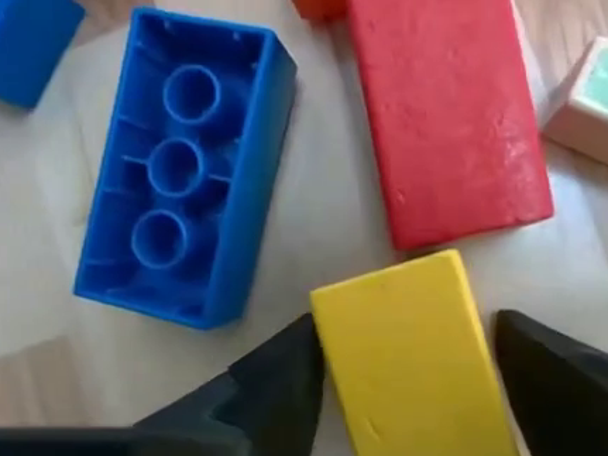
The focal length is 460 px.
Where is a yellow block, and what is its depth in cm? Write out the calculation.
Position in the image: (401, 333)
Edges: (347, 419), (494, 374)
Size in the image = sqrt((494 - 347)**2 + (419 - 374)**2) = 154 px
Real size ~ 2.7 cm
Distance from the camera = focal length * real size / size in the image = 460 * 2.7 / 154 = 8.1 cm
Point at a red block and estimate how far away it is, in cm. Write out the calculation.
Position in the image: (439, 48)
Edges: (371, 125), (529, 94)
Size in the image = sqrt((529 - 371)**2 + (125 - 94)**2) = 161 px
Real size ~ 2.8 cm
Distance from the camera = focal length * real size / size in the image = 460 * 2.8 / 161 = 8.0 cm
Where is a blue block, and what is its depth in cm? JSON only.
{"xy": [206, 89], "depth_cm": 9.8}
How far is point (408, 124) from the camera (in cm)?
8.1
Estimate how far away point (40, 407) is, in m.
0.124
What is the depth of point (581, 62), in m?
0.088
